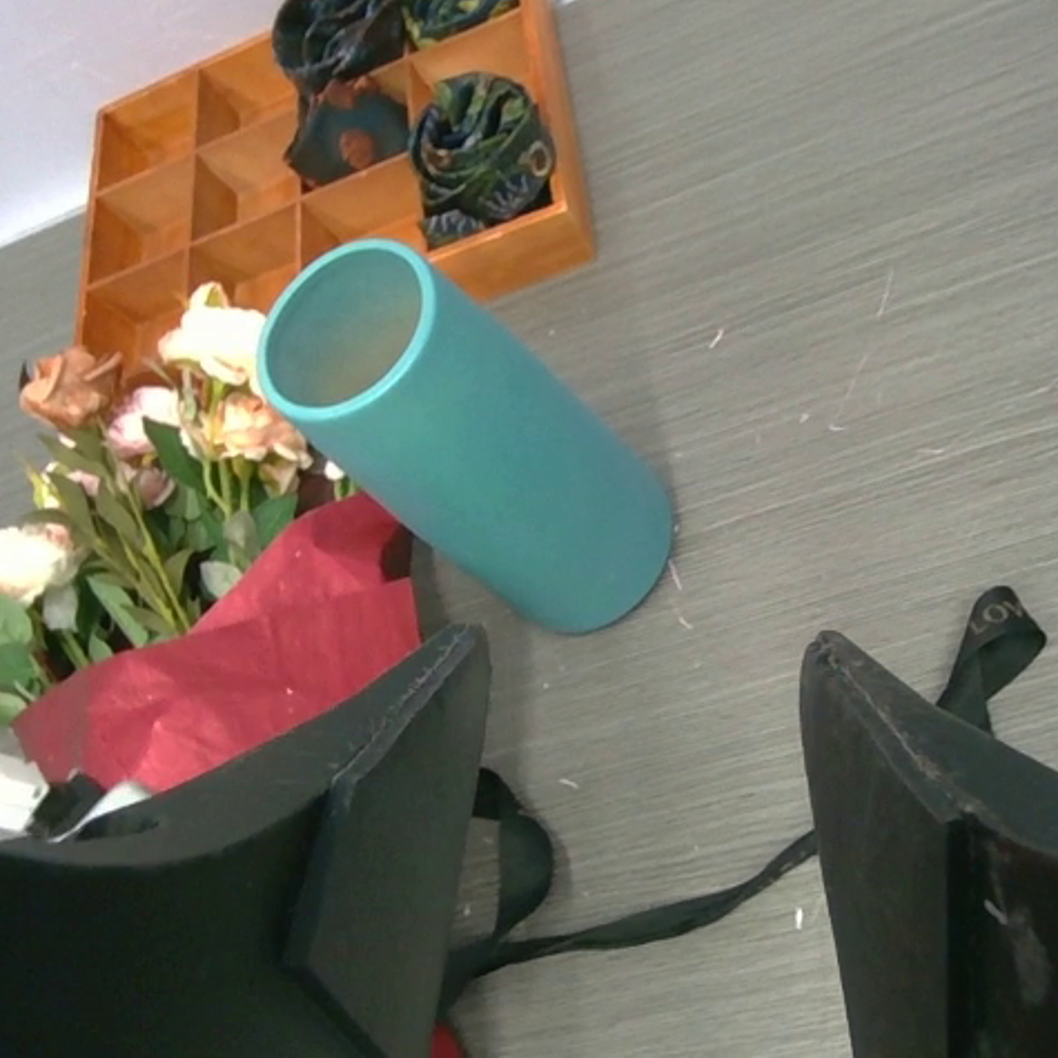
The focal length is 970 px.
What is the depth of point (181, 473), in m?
0.537
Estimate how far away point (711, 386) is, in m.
0.520
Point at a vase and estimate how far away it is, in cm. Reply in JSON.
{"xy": [415, 390], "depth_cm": 30.8}
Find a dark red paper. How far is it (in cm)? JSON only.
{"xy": [310, 629], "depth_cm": 45.9}
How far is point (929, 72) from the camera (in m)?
0.551
